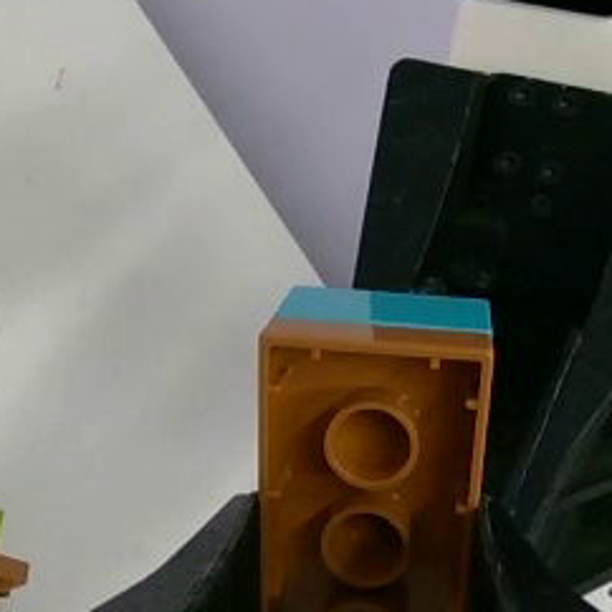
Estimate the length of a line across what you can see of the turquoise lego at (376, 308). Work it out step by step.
Physical size ≈ 3.0 cm
Opposite edges: (285, 302), (489, 316)
Size in pixels = sqrt((489 - 285)^2 + (316 - 302)^2) = 204 px
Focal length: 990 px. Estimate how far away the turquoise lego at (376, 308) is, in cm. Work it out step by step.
Distance from the camera = focal length * physical size / size in pixels = 990 * 3.0 / 204 = 14.6 cm
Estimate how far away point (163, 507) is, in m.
0.537
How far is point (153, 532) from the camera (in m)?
0.524
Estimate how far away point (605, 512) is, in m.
0.219
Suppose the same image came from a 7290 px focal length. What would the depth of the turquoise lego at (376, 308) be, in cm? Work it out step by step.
Distance from the camera = focal length * physical size / size in pixels = 7290 * 3.0 / 204 = 107.2 cm
